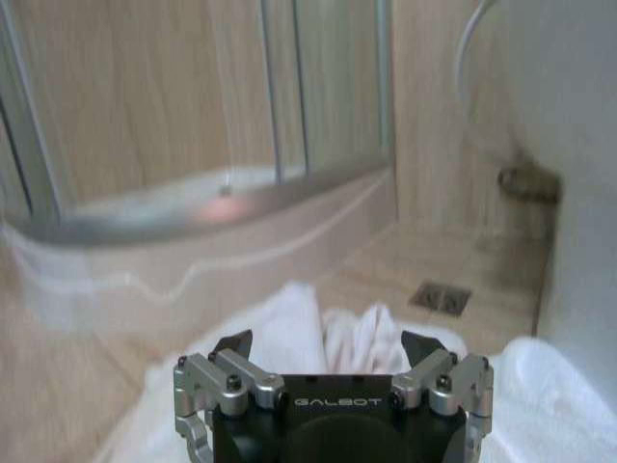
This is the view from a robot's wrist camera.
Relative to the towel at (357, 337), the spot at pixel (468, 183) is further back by 47.0 centimetres.
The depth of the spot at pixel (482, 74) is 81.5 centimetres.
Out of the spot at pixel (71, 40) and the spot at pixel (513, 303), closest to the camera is the spot at pixel (513, 303).
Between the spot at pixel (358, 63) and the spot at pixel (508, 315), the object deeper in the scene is the spot at pixel (358, 63).
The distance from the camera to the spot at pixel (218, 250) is 65.3 centimetres.
